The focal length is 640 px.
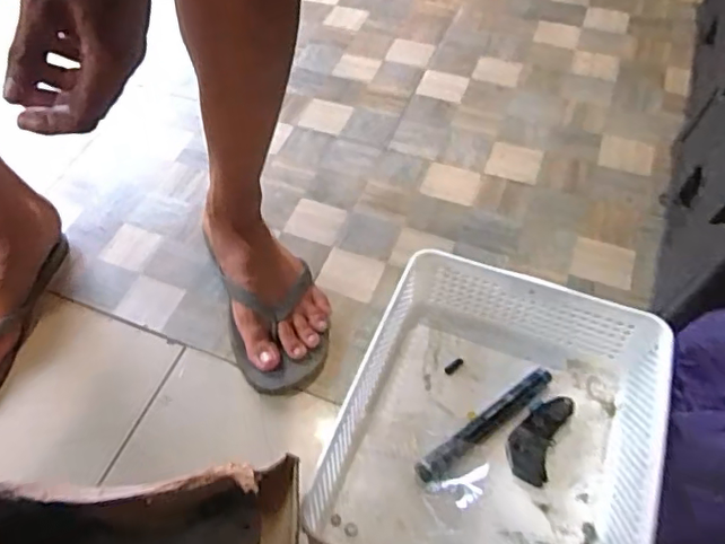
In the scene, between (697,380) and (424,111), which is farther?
(424,111)

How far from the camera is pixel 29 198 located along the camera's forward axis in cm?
67.7

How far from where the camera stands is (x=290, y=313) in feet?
2.293

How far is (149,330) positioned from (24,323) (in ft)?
0.484

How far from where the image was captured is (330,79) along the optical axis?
3.368 ft

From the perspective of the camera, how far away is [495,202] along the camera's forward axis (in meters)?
0.875

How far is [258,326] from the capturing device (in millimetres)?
679

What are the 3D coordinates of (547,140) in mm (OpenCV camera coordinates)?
(244, -182, 959)

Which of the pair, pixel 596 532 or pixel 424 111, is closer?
pixel 596 532

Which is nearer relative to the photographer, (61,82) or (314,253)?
(61,82)

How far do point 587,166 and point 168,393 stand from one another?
628 mm

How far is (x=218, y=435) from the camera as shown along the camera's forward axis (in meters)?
0.639

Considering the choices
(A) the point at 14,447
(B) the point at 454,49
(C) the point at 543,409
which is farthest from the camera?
(B) the point at 454,49

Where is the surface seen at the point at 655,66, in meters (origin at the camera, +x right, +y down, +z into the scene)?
(0.423, -0.309, 1.072)

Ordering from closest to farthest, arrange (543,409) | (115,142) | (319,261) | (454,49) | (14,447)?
(14,447), (543,409), (319,261), (115,142), (454,49)

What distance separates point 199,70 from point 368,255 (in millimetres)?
322

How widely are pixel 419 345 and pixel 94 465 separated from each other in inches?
14.25

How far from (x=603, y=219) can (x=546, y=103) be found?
236 millimetres

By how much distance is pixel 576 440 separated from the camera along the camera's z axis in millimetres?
659

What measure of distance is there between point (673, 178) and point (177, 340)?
0.656 m

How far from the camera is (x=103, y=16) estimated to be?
1.123ft

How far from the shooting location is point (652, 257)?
835 millimetres

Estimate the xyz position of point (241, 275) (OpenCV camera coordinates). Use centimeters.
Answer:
(-13.6, 0.4, 68.9)
